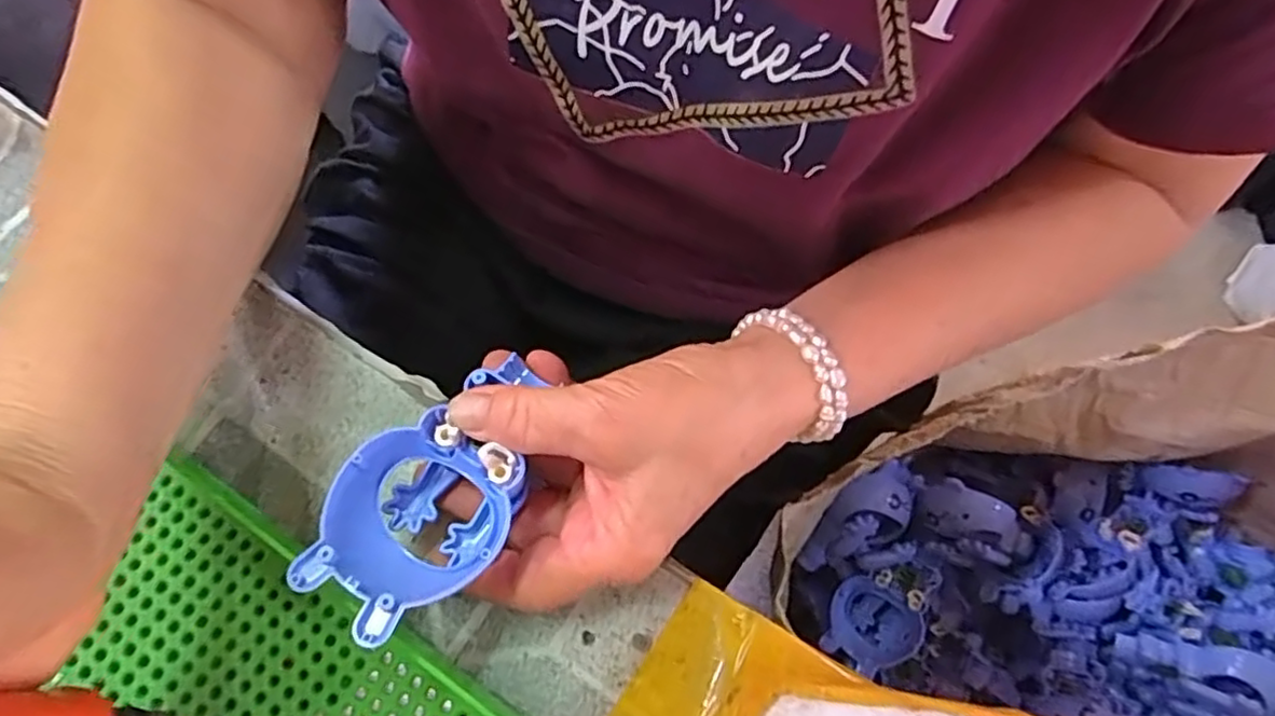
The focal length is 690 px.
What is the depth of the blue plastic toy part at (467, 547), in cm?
24.4
